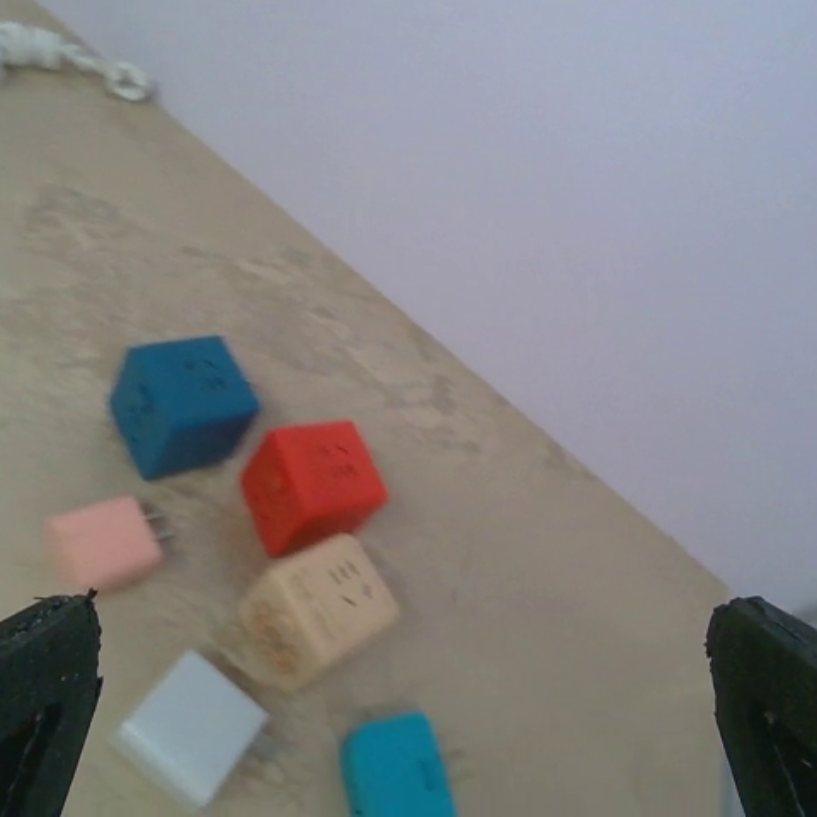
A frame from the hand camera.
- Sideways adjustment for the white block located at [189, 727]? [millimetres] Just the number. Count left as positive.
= 95
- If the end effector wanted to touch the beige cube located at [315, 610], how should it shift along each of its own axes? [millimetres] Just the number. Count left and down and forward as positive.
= [43, 165, 181]
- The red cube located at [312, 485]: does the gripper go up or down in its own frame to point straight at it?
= down
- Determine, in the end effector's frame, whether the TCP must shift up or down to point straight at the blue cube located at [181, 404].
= down
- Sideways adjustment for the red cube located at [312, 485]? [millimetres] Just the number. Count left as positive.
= 51
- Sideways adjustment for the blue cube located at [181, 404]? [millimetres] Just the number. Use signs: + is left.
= 121
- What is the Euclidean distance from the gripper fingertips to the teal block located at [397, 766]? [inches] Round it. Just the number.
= 12
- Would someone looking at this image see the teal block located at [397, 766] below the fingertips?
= yes
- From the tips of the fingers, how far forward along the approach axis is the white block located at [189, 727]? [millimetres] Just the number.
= 131
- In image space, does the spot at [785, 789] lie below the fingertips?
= yes
